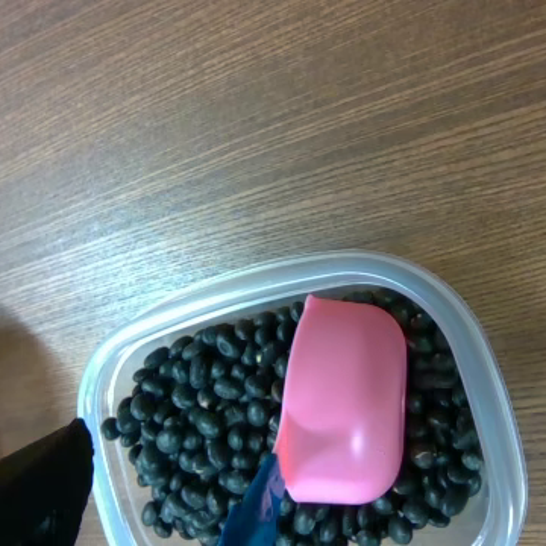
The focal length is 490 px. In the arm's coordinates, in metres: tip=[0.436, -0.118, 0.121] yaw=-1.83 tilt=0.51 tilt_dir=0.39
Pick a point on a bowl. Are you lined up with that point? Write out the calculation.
Bowl: pixel (251, 290)
Going straight down, the gripper lands at: (405, 366)
Gap right in the image: about -0.053 m
Gap up in the image: about 0.025 m
Image right, in the arm's axes = (cos(yaw), sin(yaw)) = (cos(-1.83), sin(-1.83)) = (-0.256, -0.967)
Image up, in the arm's axes = (-sin(yaw), cos(yaw)) = (0.967, -0.256)
Move = gap right * image right + gap up * image up = -0.053 * (-0.256, -0.967) + 0.025 * (0.967, -0.256) = (0.038, 0.045) m
New position = tip + move = (0.436, -0.118) + (0.038, 0.045) = (0.474, -0.073) m
Distance to move = sqrt(0.038^2 + 0.045^2) = 0.059 m
Lined up (within 0.02 m)? 0.059 >= 0.02, so no
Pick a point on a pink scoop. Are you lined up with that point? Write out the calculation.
Pink scoop: pixel (342, 423)
Going straight down, the gripper lands at: (405, 366)
Gap right in the image: about -0.017 m
Gap up in the image: about -0.016 m
Image right, in the arm's axes = (cos(yaw), sin(yaw)) = (cos(-1.83), sin(-1.83)) = (-0.256, -0.967)
Image up, in the arm's axes = (-sin(yaw), cos(yaw)) = (0.967, -0.256)
Move = gap right * image right + gap up * image up = -0.017 * (-0.256, -0.967) + (-0.016) * (0.967, -0.256) = (-0.011, 0.021) m
New position = tip + move = (0.436, -0.118) + (-0.011, 0.021) = (0.425, -0.097) m
Distance to move = sqrt((-0.011)^2 + 0.021^2) = 0.024 m
Lined up (within 0.02 m)? 0.024 >= 0.02, so no
